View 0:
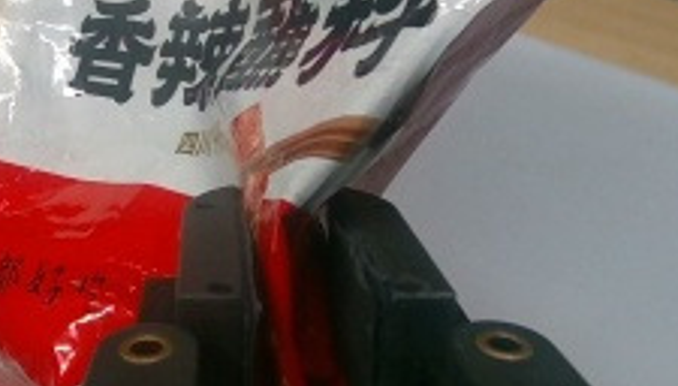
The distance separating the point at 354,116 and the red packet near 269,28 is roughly 4 cm.
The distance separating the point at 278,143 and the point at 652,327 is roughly 17 cm.
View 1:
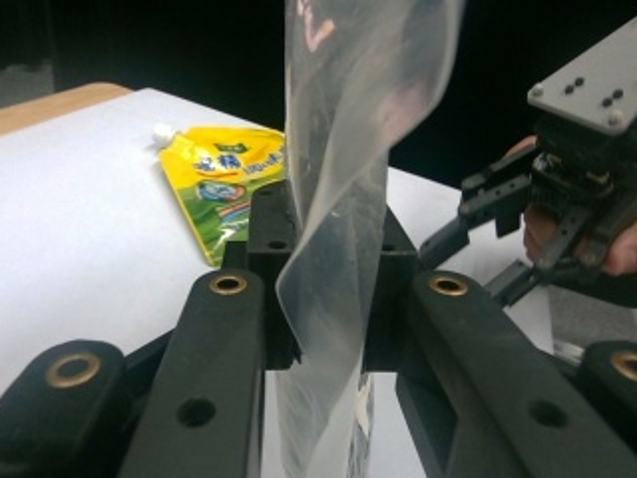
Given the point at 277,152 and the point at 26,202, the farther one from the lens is the point at 277,152.
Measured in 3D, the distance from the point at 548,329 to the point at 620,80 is 18 cm.
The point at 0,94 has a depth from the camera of 196 cm.
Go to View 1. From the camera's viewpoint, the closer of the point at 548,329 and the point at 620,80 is the point at 620,80.
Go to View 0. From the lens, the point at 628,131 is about 28 cm away.
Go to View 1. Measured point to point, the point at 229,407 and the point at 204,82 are 86 cm apart.
